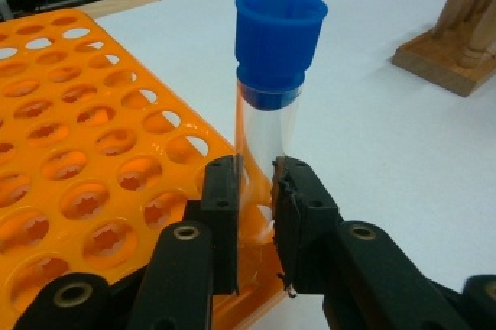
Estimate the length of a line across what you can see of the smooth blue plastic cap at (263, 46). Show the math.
True span: about 1.3 cm
Edges: (236, 46), (314, 46)
Apparent span = 314 - 236 = 78 px
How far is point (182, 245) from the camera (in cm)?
6.7
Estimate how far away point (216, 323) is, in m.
0.083
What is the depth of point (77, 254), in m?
0.102
